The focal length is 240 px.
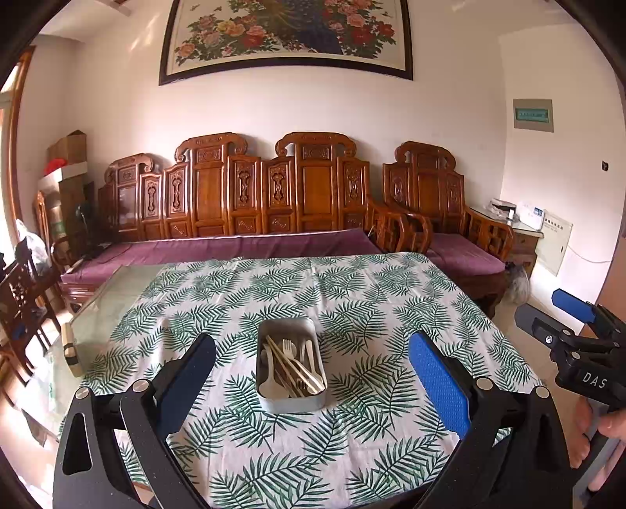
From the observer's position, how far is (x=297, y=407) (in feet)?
1.189

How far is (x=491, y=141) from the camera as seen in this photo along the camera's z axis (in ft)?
4.793

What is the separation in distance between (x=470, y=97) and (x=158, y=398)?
2.342 meters

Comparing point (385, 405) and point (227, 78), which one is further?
point (227, 78)

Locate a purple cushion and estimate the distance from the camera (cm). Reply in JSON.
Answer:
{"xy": [219, 250], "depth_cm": 127.2}

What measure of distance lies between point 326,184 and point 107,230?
5.711 ft

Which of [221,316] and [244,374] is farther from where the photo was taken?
[221,316]

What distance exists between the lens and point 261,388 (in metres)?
0.389

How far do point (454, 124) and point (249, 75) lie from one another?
155.7cm

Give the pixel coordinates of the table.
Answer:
(102,298)

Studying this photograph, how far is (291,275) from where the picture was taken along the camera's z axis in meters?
0.816

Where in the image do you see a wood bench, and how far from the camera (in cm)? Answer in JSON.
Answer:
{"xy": [243, 207], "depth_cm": 147.7}

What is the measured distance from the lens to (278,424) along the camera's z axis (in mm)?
351

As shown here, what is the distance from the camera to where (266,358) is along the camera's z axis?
46.8cm

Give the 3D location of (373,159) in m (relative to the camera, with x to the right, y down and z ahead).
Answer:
(0.420, -0.740, 1.513)

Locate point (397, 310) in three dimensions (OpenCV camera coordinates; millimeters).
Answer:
(240, 124, 644)

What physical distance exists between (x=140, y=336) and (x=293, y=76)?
1651mm

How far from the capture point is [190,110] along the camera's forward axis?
48.89 inches

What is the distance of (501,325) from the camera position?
1232 millimetres

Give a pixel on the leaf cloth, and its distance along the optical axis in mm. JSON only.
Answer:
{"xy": [352, 297], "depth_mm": 704}

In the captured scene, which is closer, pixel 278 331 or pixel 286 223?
pixel 278 331

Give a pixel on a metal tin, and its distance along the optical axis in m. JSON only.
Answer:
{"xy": [290, 366], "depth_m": 0.450}
